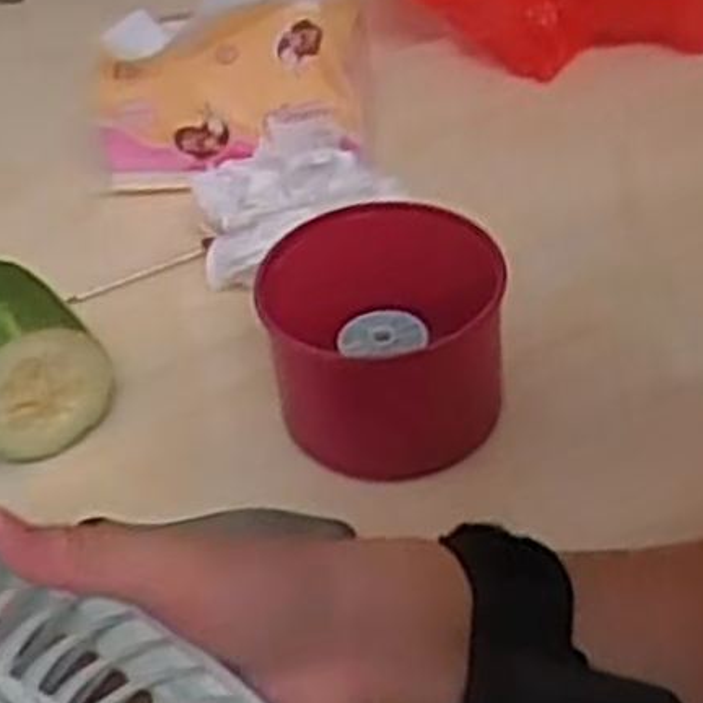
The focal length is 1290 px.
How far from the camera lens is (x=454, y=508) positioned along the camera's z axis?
0.532 metres

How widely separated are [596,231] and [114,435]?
252 mm

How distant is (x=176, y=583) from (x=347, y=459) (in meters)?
0.190

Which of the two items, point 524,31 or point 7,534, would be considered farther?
point 524,31

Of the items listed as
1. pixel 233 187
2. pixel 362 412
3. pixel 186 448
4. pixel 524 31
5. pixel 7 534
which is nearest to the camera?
pixel 7 534

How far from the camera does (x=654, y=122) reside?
27.82 inches

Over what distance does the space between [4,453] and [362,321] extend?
0.551 feet

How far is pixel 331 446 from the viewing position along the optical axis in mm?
536

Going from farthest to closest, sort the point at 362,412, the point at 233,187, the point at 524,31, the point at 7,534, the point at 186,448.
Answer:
the point at 524,31, the point at 233,187, the point at 186,448, the point at 362,412, the point at 7,534

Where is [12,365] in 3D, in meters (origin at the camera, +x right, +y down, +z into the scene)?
(-0.143, 0.006, 0.534)

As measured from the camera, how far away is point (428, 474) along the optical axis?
537mm

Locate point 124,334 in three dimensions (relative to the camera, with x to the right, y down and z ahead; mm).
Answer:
(-111, -8, 624)

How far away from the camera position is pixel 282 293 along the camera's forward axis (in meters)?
0.552

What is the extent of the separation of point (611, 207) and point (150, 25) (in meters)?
0.260

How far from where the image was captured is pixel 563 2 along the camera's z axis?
0.719 m

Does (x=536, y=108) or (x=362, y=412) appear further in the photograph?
(x=536, y=108)

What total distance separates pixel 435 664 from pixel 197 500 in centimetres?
16.9

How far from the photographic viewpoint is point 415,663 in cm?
39.4

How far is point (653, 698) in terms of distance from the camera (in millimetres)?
391

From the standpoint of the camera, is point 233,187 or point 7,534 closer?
point 7,534

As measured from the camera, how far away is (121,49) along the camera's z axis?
0.671 metres

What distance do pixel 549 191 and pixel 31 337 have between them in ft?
0.912

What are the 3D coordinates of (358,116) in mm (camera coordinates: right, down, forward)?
(4, -122, 668)
